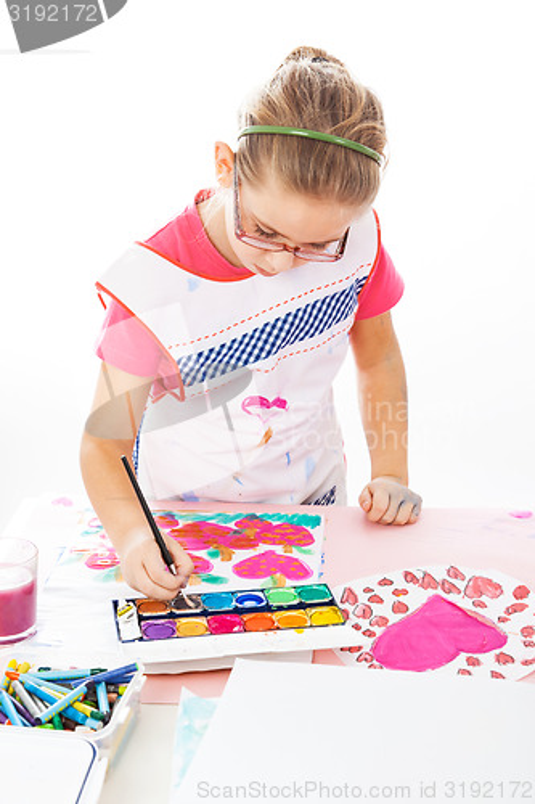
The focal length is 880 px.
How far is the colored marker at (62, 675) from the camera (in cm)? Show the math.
Edge pixels: (28, 673), (103, 671)
Real size across the view ≈ 5.8 cm
Apparent size = √((103 − 28)² + (673 − 671)²) = 75 px
Depth = focal length × real size / apparent size = 880 × 5.8 / 75 = 68.1 cm
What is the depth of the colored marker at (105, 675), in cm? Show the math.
Edge pixels: (79, 684), (138, 667)
Real size across the view ≈ 4.8 cm
Apparent size = √((138 − 79)² + (684 − 667)²) = 61 px
Depth = focal length × real size / apparent size = 880 × 4.8 / 61 = 69.2 cm
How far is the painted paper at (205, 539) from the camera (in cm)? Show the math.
Edge pixels: (59, 557), (322, 542)
Real size across the view ≈ 28.6 cm
Apparent size = √((322 − 59)² + (557 − 542)²) = 263 px
Depth = focal length × real size / apparent size = 880 × 28.6 / 263 = 95.7 cm
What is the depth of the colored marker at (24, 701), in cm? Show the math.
Edge pixels: (13, 681), (38, 717)
Real size across the view ≈ 3.3 cm
Apparent size = √((38 − 13)² + (717 − 681)²) = 44 px
Depth = focal length × real size / apparent size = 880 × 3.3 / 44 = 66.0 cm
